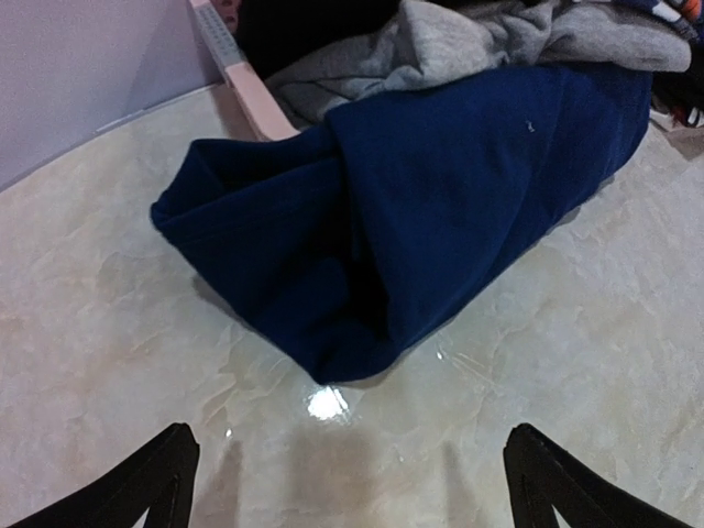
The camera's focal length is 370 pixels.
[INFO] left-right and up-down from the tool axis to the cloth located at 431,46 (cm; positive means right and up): [3, 11]
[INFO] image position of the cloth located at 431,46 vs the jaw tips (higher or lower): higher
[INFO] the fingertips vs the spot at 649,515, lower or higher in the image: higher
